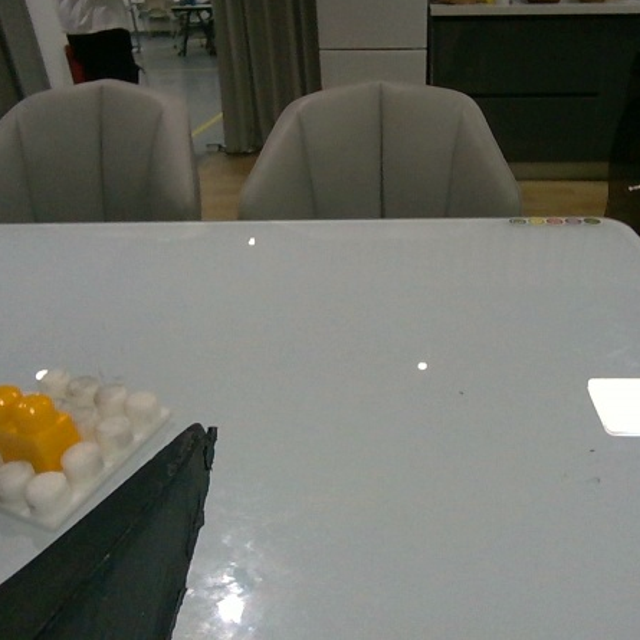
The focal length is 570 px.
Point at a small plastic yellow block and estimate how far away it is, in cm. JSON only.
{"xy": [23, 427], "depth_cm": 40.4}
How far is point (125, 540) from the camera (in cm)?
7.3
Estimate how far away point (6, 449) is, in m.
0.413
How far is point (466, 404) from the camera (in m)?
0.510
